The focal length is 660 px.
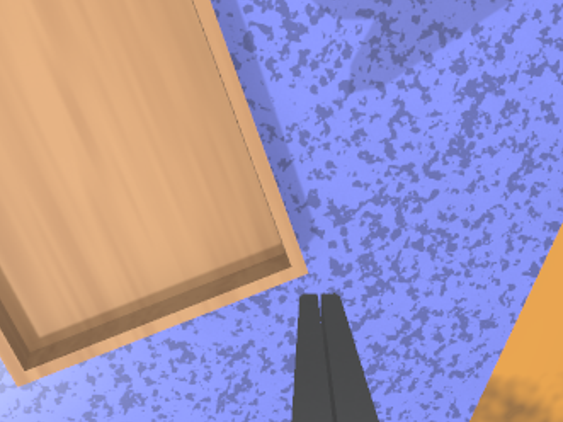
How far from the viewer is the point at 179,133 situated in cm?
17.0

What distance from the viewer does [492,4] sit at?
0.578 ft

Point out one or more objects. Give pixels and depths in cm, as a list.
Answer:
- tray (38, 63): 15.6 cm

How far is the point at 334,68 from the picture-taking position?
0.174m

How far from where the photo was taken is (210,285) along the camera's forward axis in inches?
7.35

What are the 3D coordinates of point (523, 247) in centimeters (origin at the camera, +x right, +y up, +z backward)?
(7.4, -1.1, -20.8)

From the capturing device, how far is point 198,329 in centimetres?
19.7

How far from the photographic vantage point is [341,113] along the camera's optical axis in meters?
0.180

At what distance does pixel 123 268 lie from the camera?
0.181 meters

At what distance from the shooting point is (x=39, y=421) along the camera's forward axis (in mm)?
198

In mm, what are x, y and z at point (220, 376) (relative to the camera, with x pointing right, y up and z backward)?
(-19, -50, -205)
